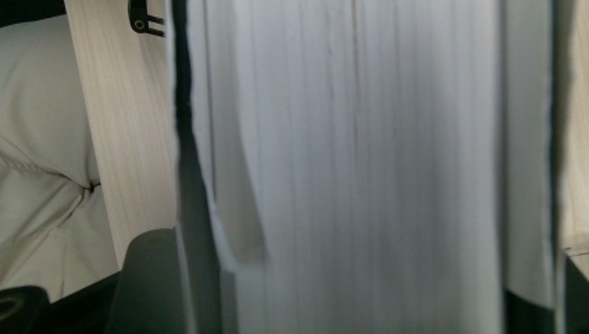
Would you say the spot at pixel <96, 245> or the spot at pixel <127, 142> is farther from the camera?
the spot at pixel <96, 245>

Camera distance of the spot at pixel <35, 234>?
30.2cm

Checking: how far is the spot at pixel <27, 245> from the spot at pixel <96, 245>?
6.1cm

